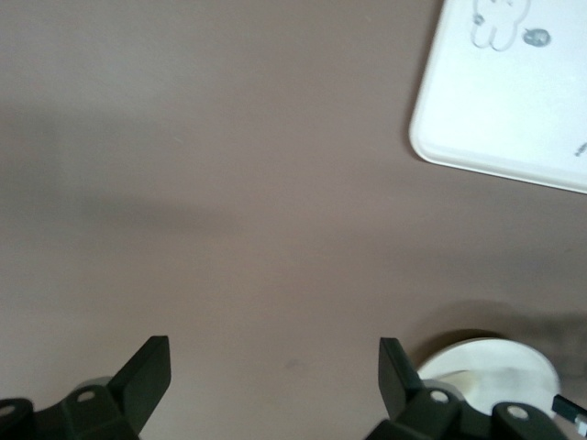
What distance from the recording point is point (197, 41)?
35.2 cm

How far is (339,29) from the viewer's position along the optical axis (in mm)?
348

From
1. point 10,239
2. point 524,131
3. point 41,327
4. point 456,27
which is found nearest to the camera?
point 456,27

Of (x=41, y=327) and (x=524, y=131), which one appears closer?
(x=524, y=131)

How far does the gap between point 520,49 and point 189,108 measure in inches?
13.21

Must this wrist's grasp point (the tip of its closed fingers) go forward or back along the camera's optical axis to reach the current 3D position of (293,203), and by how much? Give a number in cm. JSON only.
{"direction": "forward", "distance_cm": 23.6}

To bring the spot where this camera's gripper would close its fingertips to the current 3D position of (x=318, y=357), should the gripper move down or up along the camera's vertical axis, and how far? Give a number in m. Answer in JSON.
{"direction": "down", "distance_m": 0.113}

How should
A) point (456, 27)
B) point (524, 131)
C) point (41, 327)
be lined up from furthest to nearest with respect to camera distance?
point (41, 327) > point (524, 131) > point (456, 27)

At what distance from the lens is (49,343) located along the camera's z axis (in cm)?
46.0

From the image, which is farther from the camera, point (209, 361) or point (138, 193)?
point (209, 361)

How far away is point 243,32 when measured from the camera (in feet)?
1.15

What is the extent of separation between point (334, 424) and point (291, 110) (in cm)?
42.4

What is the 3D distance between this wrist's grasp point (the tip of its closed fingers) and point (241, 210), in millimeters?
257

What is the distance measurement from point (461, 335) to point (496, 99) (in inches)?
11.26

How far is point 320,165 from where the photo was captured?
0.39m

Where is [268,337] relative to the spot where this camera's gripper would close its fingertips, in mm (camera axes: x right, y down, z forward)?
(-26, 83, 289)

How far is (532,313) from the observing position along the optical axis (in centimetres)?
44.3

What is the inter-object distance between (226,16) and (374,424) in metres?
0.54

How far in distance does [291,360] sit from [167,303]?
0.17 m

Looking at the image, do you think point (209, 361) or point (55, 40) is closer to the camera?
point (55, 40)

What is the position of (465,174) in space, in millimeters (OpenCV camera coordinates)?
(186, -54, 390)

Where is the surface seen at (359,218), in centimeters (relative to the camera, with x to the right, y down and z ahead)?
(7.2, -0.6, 40.5)

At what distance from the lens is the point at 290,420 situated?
0.49 m

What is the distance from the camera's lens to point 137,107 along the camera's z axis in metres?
0.37

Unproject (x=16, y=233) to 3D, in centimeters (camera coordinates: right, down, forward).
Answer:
(-32.9, 1.1, 41.5)

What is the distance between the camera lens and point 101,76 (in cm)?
36.2

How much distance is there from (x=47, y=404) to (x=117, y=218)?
30.4 cm
